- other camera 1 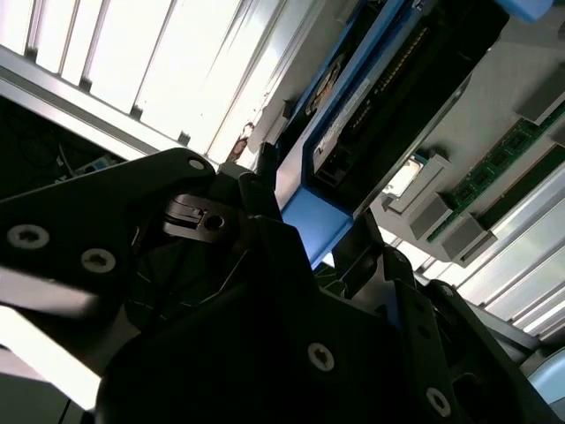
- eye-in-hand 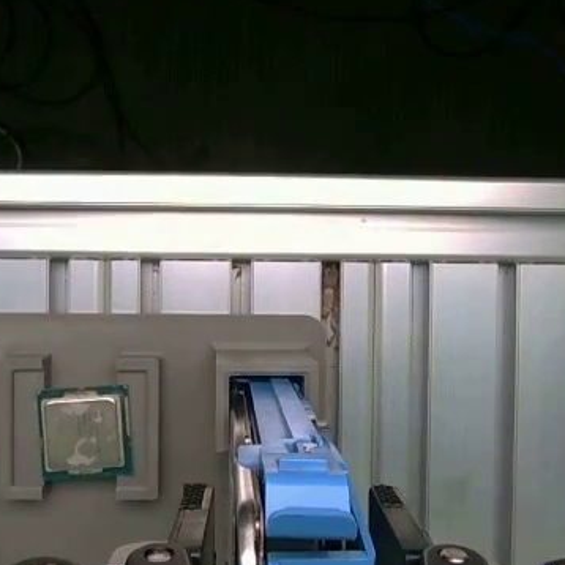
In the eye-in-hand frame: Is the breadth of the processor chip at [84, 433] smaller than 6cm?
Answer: yes
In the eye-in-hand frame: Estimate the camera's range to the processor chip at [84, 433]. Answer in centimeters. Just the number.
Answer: 25.4
